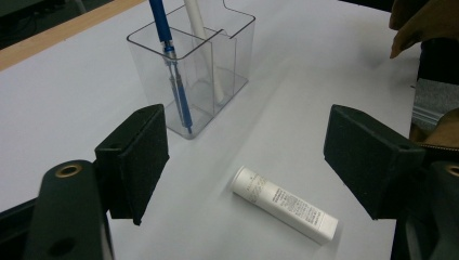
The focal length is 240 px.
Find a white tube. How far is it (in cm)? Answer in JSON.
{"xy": [285, 205], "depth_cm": 19.0}
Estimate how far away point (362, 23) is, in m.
0.427
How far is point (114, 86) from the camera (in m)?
0.312
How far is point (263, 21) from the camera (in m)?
0.426
